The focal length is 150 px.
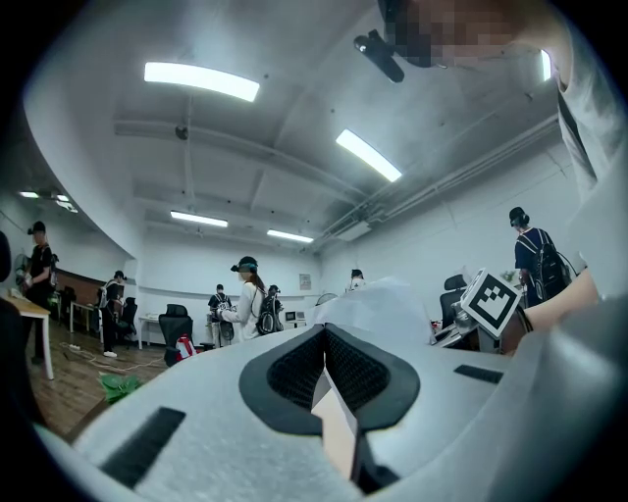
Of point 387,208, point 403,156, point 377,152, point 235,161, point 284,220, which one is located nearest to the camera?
point 377,152

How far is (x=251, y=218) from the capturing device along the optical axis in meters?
3.324

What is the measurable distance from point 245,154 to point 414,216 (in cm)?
355.4

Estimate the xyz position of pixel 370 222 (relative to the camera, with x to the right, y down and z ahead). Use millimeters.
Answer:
(1180, -708, 3376)

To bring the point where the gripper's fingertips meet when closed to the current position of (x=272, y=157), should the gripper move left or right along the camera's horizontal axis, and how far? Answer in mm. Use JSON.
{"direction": "left", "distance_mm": 843}

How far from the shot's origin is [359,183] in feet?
10.236

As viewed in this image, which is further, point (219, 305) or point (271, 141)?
point (219, 305)

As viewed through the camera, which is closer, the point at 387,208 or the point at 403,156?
the point at 403,156

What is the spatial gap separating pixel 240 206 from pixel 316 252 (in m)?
3.156

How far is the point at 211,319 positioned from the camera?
2619mm

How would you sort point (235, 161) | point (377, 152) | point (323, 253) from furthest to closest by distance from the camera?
point (323, 253) > point (235, 161) > point (377, 152)

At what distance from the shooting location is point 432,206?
8.679ft

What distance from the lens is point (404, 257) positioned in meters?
3.086

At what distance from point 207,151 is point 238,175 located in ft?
2.433

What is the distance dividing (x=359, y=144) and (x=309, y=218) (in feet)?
8.787

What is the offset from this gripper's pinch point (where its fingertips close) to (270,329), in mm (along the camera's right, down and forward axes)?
(-438, 617, 1040)

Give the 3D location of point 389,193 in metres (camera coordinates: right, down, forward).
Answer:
(1.518, -1.296, 3.000)

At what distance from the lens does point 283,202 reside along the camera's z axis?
336.9cm

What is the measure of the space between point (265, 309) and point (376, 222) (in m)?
3.546

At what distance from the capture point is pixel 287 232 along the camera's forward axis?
354.1cm

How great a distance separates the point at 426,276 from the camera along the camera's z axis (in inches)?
103.51

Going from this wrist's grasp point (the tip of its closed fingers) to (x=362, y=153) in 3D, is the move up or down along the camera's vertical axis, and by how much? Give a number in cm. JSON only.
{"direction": "up", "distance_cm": 131.4}

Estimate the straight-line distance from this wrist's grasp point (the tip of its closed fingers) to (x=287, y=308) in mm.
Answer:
4734

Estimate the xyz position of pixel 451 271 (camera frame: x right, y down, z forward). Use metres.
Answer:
(2.445, 0.359, 2.224)

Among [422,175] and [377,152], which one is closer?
[377,152]

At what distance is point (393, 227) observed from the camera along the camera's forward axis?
338.9 cm

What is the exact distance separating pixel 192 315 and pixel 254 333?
130.55 inches
